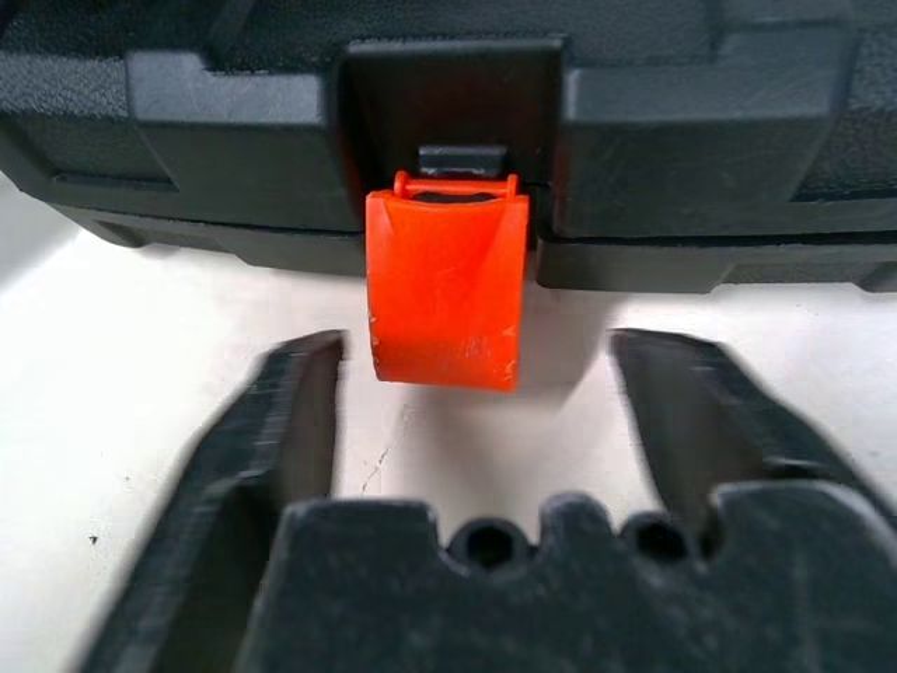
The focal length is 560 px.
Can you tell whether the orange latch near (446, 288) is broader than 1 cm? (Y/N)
Y
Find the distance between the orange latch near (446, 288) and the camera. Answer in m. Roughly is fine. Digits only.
0.09
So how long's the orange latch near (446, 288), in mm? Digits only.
38
